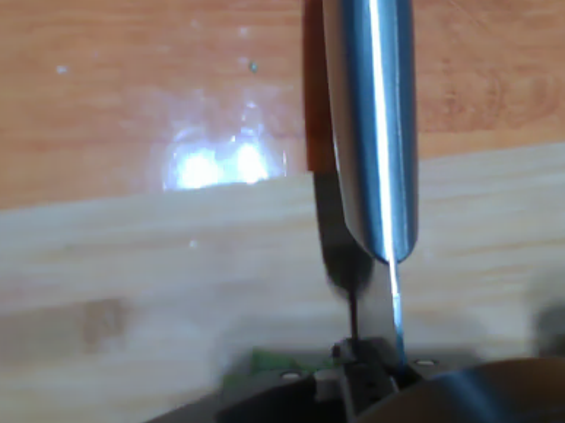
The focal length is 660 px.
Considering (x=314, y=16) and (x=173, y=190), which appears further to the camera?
(x=314, y=16)

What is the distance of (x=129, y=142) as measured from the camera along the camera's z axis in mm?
274

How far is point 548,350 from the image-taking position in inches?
10.52

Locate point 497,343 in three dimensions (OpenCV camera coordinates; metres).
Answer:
(0.085, 0.052, 0.266)

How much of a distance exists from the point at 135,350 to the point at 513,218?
15.8 cm

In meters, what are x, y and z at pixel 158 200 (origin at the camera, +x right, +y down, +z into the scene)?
(-0.049, -0.004, 0.259)

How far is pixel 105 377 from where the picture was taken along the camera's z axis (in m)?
0.25

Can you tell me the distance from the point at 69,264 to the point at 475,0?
202 millimetres

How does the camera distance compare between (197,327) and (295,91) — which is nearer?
(197,327)

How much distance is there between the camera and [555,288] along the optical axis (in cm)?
26.8

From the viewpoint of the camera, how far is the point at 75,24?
0.27 meters

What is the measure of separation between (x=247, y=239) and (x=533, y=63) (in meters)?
0.14

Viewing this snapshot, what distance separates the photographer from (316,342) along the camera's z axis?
0.853 feet

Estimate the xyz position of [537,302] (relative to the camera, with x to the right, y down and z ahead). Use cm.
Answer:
(10.1, 3.6, 26.7)

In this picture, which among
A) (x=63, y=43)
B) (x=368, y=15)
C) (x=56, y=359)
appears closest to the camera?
(x=368, y=15)

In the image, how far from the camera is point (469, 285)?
266mm

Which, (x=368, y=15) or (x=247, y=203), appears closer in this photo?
(x=368, y=15)

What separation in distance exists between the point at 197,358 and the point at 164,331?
0.02 meters

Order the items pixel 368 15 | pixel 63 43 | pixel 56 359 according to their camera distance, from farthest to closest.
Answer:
pixel 63 43 → pixel 56 359 → pixel 368 15

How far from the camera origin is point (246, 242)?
260 mm

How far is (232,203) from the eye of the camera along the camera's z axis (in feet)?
0.86

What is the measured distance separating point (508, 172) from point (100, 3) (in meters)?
0.18

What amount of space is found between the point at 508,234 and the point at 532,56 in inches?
3.12
